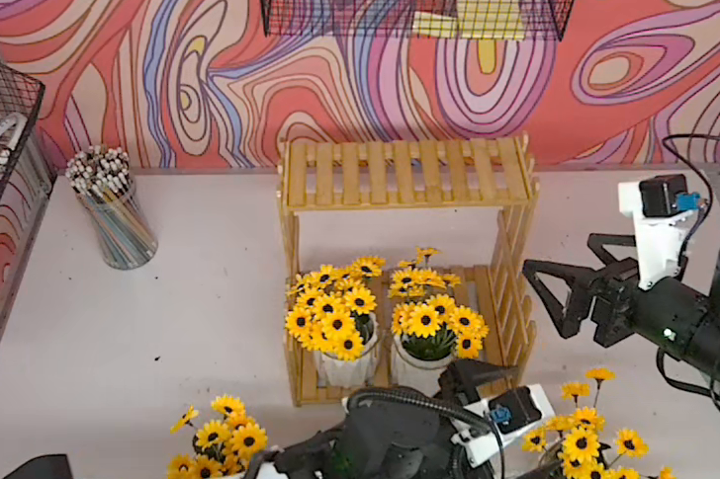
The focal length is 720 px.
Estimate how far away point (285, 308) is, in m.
0.853
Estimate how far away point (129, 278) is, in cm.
109.4
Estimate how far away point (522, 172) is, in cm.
84.1
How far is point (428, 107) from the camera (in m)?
1.183
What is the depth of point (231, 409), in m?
0.774
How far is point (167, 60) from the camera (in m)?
1.107
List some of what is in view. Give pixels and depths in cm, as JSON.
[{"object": "cup of pencils", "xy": [112, 178], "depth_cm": 96.4}]
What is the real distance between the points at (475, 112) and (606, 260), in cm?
53.0
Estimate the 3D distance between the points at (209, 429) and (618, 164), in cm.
85.4
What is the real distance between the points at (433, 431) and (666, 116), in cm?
85.0
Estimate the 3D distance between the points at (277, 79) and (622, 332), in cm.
70.5
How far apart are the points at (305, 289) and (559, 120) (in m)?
0.590
